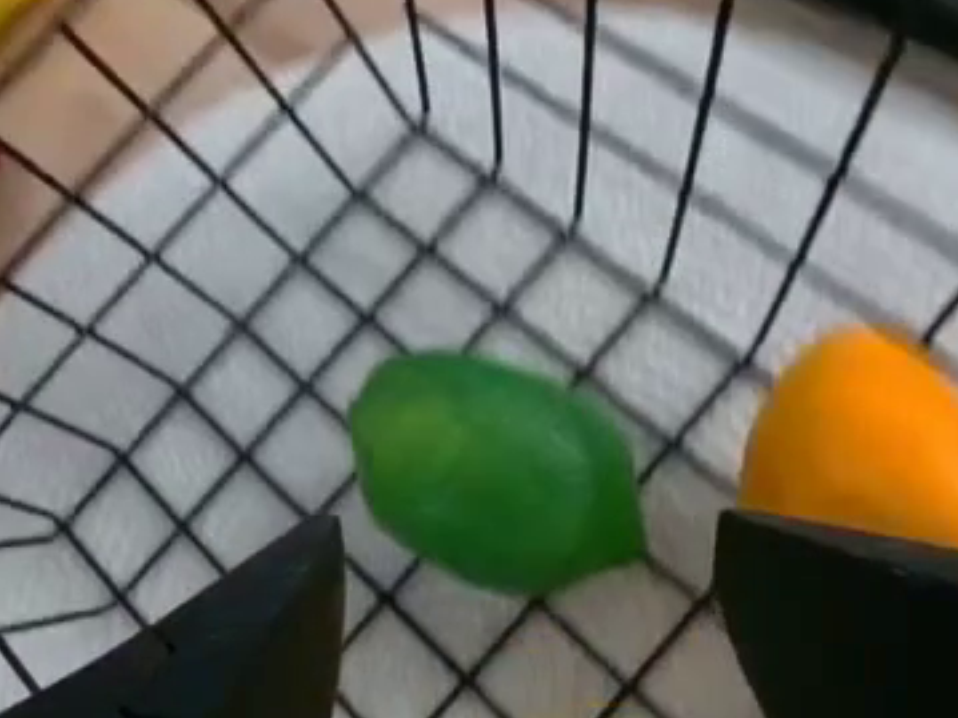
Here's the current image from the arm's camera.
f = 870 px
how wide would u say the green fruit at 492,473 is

About 4.7 centimetres

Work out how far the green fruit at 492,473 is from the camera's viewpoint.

About 18.0 centimetres

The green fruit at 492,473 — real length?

About 7.1 centimetres

